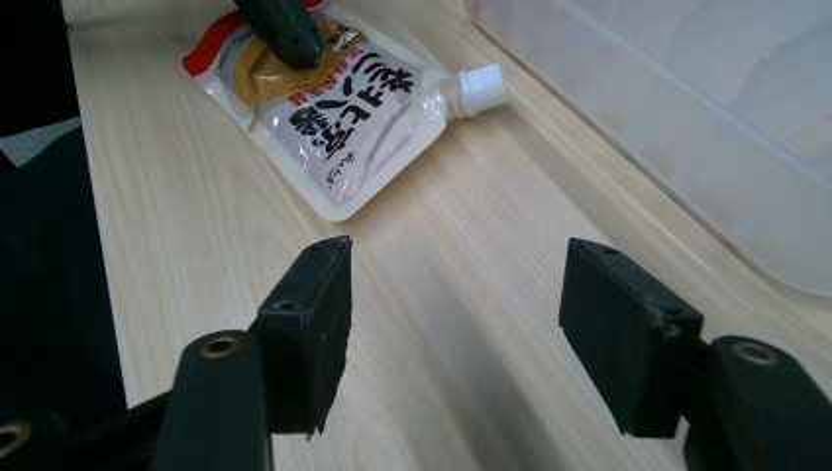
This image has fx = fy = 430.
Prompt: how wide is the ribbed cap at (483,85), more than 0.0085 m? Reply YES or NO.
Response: YES.

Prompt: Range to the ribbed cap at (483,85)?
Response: 0.19 m.

